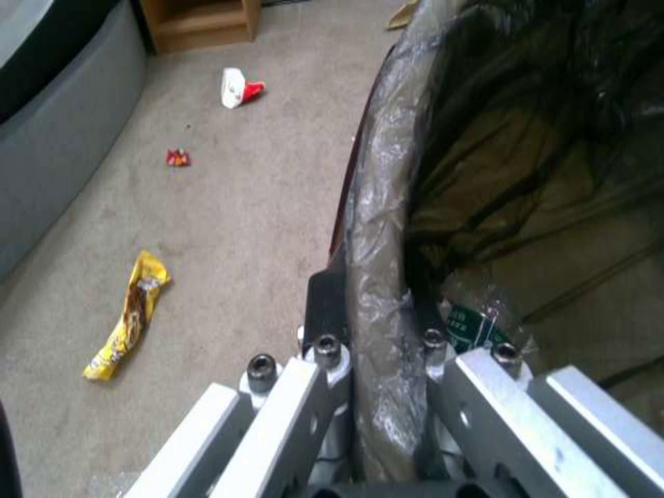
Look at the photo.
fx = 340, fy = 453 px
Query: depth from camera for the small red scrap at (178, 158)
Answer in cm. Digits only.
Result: 93.7
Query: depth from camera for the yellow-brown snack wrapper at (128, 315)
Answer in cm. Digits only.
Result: 64.6
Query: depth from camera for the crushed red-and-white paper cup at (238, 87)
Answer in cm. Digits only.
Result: 107.5
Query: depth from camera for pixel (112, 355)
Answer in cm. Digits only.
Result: 60.4
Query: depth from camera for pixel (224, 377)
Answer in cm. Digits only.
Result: 57.7
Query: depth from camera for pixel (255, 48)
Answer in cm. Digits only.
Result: 130.8
